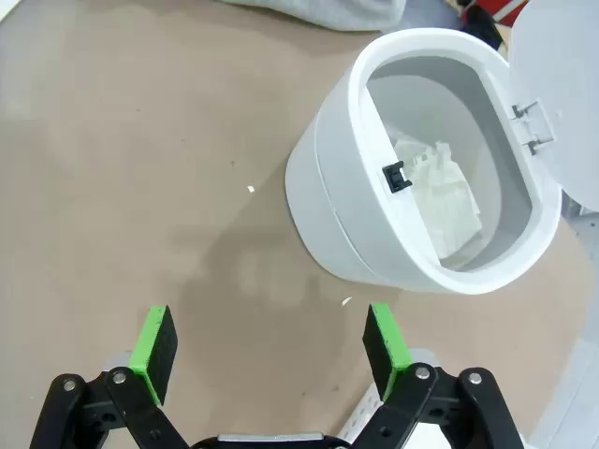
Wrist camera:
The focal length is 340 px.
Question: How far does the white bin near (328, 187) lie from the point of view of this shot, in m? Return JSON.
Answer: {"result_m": 0.173}

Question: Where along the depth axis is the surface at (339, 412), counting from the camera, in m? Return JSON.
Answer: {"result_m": 0.251}

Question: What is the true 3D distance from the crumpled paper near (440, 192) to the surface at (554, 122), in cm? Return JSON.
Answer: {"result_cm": 8.2}

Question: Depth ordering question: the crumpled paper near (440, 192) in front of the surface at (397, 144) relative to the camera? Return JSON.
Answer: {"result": true}

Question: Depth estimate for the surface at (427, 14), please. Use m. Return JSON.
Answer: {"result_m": 1.450}

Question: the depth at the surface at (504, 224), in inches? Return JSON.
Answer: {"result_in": 7.4}

